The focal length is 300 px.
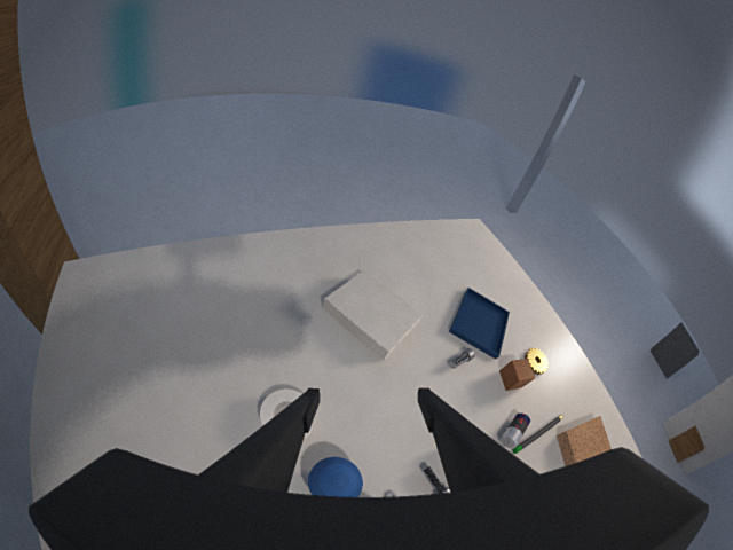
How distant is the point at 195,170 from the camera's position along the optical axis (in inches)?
72.52

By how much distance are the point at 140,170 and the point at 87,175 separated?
55.9cm

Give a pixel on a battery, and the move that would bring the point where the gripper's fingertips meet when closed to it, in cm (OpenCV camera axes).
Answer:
(515, 431), offset (20.3, 15.5, 19.3)

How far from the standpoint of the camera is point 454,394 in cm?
38.0

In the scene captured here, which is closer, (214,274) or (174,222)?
(214,274)

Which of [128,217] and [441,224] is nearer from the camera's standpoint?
[441,224]

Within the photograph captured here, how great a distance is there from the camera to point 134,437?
0.766 ft

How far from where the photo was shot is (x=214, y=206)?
5.280 ft

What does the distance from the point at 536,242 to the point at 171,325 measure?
2594 millimetres

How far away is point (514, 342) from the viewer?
1.547 feet

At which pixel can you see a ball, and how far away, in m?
(336, 478), 0.231 m

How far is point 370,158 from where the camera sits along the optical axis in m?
2.51

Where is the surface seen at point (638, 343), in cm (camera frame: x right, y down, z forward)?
(230.3, 57.7, 169.6)

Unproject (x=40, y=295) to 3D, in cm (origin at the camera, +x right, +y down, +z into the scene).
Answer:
(-109.2, 6.7, 54.8)

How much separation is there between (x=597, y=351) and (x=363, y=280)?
6.418ft

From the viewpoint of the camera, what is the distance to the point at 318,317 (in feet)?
1.38

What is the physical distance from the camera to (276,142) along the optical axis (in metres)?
2.37

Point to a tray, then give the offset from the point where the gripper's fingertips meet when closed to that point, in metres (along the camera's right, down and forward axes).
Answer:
(480, 323), offset (0.196, 0.025, 0.344)

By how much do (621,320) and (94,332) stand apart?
3.01m

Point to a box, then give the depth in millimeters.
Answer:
(372,313), 416 millimeters

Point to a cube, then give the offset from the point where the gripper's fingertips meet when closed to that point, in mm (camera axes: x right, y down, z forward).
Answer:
[517, 374], offset (222, 88, 247)

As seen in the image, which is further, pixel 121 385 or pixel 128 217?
pixel 128 217

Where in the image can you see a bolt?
(435, 480)
